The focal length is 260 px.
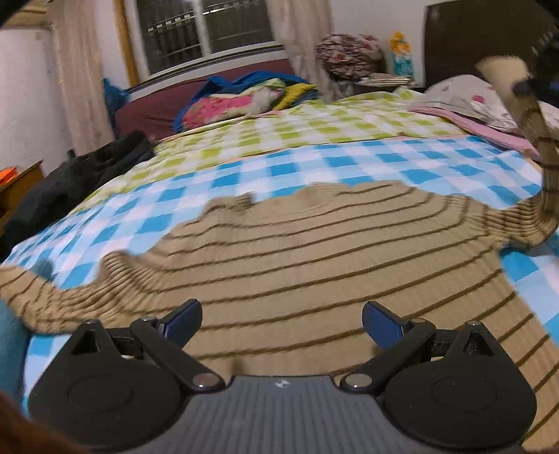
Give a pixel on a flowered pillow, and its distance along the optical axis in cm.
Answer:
(465,94), 59.3 cm

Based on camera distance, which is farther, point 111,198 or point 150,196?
point 111,198

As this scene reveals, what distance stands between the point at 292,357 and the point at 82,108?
254.9 centimetres

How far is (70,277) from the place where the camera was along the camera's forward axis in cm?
30.6

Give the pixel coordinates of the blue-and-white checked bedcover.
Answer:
[266,168]

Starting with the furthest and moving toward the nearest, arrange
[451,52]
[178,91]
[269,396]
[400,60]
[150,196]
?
[178,91], [400,60], [451,52], [150,196], [269,396]

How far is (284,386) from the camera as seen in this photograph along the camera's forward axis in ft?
0.191

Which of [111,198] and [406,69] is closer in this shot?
[111,198]

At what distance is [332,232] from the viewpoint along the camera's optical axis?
280 mm

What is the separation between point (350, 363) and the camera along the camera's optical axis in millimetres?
164

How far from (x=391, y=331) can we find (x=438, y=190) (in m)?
0.318

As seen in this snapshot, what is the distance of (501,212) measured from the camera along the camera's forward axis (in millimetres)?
227

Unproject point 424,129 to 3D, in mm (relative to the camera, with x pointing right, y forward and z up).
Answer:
(427, 650, 342)

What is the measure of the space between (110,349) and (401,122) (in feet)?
2.911

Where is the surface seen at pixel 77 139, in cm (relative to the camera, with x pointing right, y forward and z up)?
(-181.0, 164.0, 91.3)

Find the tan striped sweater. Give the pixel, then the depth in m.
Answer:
[297, 251], 0.262 m

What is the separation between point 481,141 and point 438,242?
58.7 centimetres

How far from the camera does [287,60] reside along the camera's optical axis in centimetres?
178.2

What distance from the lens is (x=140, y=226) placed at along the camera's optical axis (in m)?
0.397

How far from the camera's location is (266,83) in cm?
163.7
